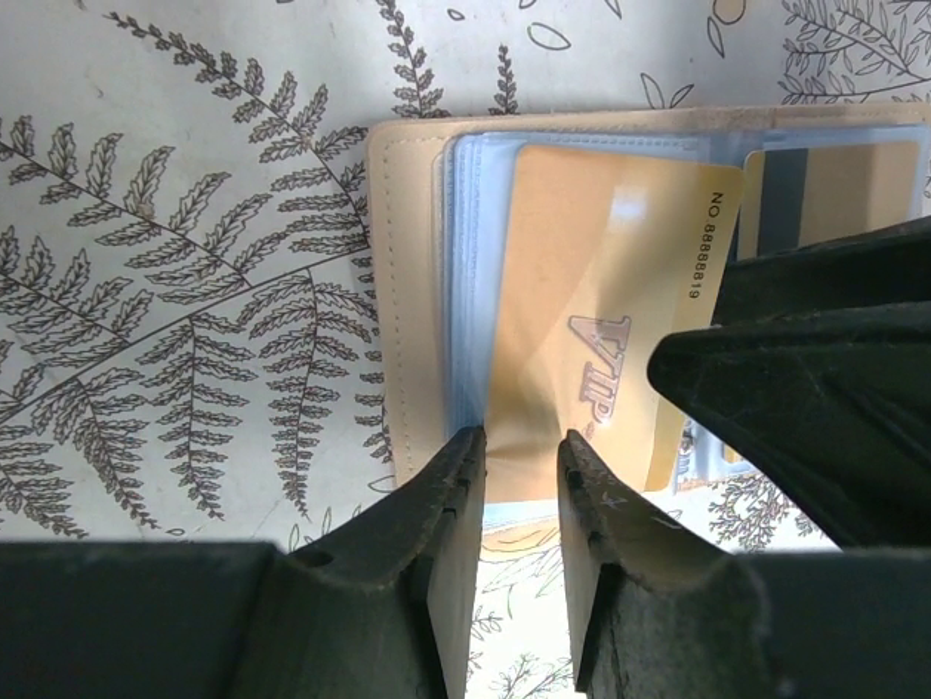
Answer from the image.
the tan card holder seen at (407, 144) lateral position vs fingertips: 0.022 m left
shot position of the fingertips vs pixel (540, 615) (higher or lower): higher
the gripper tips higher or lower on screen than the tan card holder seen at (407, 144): lower
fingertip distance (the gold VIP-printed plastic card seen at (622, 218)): 0.056 m
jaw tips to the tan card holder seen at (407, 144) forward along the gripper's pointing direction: 0.033 m
